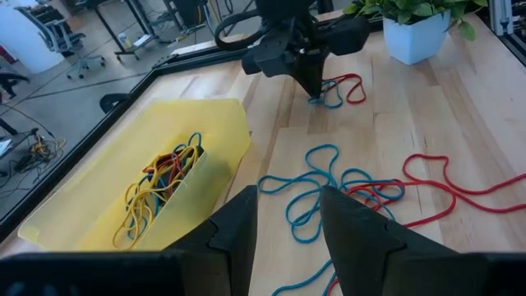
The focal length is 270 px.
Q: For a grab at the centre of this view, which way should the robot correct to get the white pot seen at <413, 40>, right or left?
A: right
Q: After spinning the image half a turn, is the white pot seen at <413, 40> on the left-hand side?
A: yes
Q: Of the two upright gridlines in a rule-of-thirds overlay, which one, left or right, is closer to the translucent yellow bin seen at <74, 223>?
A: left
